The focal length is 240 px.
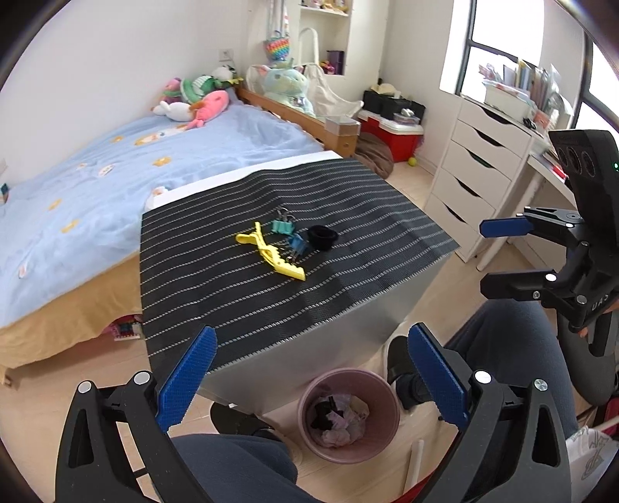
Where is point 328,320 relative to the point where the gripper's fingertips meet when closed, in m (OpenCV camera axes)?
(0.016, 0.023, 0.100)

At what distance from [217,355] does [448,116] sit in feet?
5.822

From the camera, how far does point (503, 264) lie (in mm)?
982

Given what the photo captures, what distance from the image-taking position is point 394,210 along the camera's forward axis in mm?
354

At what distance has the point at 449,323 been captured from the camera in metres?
0.768

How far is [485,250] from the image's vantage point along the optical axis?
100.8cm

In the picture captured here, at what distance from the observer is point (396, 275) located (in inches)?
10.68

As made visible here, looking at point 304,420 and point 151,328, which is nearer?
point 151,328

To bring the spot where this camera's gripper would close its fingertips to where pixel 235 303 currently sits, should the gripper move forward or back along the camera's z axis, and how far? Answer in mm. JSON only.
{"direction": "forward", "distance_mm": 104}

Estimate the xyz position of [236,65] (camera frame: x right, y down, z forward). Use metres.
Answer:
(-0.443, -1.147, 0.978)

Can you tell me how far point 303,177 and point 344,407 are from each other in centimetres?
57.4

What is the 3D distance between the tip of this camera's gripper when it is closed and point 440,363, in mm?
74

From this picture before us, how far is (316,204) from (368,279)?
0.493 ft

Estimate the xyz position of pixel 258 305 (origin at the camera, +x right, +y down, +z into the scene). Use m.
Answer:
(-0.055, 0.044, 0.235)

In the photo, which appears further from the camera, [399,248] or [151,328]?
[399,248]

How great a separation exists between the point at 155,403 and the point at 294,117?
2.580ft

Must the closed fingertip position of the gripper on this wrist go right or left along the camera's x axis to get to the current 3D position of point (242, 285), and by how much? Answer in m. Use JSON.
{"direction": "left", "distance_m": 0.075}

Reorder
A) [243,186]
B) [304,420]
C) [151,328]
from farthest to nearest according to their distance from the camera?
[304,420], [243,186], [151,328]

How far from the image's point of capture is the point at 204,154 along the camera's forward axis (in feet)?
2.046

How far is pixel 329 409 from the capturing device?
546 millimetres

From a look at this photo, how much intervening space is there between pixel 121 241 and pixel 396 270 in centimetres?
53.1

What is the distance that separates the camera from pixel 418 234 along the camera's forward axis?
1.051ft

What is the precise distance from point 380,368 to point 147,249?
672 millimetres

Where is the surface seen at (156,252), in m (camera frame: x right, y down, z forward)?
(-0.214, -0.014, 0.276)

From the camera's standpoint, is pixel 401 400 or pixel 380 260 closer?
pixel 380 260

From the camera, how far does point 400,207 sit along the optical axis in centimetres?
36.2

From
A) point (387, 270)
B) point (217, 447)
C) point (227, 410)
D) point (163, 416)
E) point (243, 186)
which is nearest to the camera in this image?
point (163, 416)
